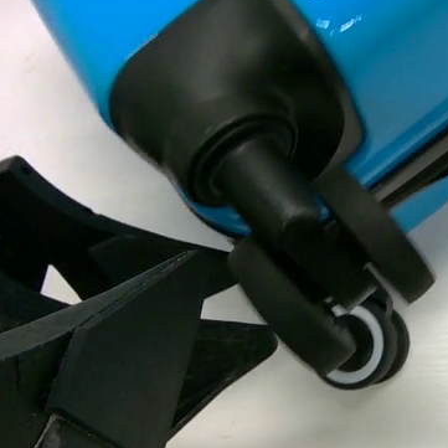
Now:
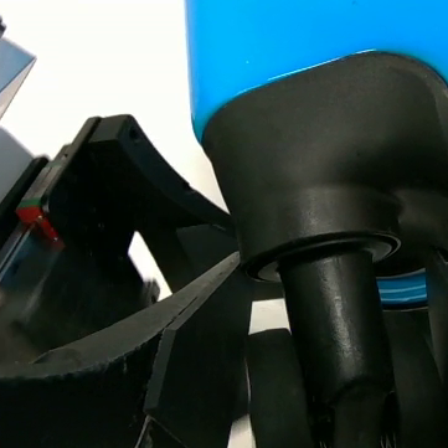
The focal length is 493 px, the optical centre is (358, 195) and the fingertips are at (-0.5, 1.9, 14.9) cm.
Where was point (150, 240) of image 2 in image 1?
[65, 270]
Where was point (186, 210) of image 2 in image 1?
[94, 226]
